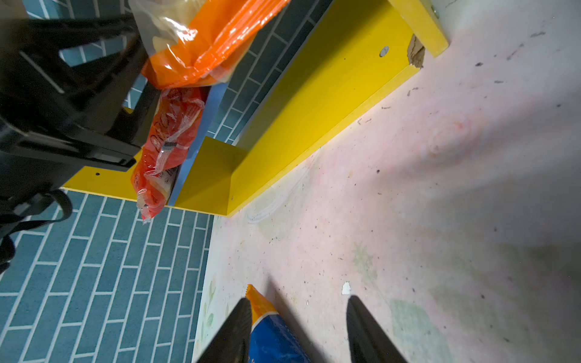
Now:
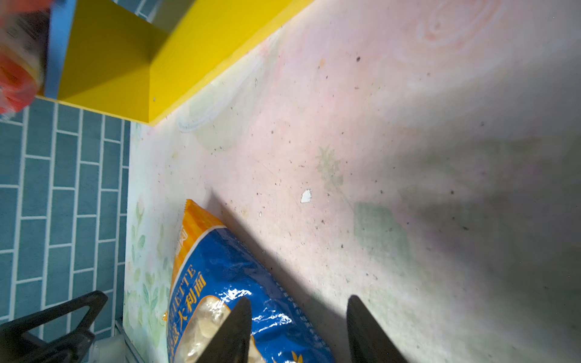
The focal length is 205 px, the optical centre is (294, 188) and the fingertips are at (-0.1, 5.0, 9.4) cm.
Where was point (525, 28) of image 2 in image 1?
[509, 149]
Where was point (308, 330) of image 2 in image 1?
out of view
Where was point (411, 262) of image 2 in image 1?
out of view
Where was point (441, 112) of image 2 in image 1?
[455, 216]
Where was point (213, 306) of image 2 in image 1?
out of view
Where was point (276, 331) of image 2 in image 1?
out of view
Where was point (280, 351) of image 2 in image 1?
out of view
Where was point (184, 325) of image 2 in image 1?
out of view
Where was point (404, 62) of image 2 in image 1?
[414, 174]
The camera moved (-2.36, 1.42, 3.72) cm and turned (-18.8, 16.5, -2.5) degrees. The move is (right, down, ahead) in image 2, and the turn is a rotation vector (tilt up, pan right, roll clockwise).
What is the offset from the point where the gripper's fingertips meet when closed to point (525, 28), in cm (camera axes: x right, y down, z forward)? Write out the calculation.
Match in image 1: (509, 149)
Lens distortion: small
Corrected for the turn = (509, 149) rotated by (18.8, -16.5, 2.5) degrees = (428, 97)
Shift in x = 428 - 525 = -97 px
Pixels from centre = 428 - 294 = 134 px
Depth = (focal length * move right - pixels from centre * move ahead) / shift = (205 * (-2.36) - 134 * 3.72) / (-97) = (-483.8 - 498.48) / (-97) = -982.28 / (-97) = 10.1 cm
Right of the camera ≈ 11.3 cm
Down from the camera ≈ -7.4 cm
From the fingertips = (right, down, depth) - fingertips = (11.3, -7.4, 10.1) - (-0.1, 5.0, 9.4) = (11.4, -12.4, 0.7) cm
If I closed now, would that point be between the fingertips? no
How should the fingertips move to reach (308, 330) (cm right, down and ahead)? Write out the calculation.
Match in image 1: out of view, so can't triangulate
Depth by eye ≈ 15.0 cm
Right of the camera ≈ 0.9 cm
Down from the camera ≈ 9.7 cm
From the fingertips = (right, down, depth) - fingertips = (0.9, 9.7, 15.0) - (-0.1, 5.0, 9.4) = (1.0, 4.7, 5.6) cm
If I closed now, would that point be between the fingertips? no
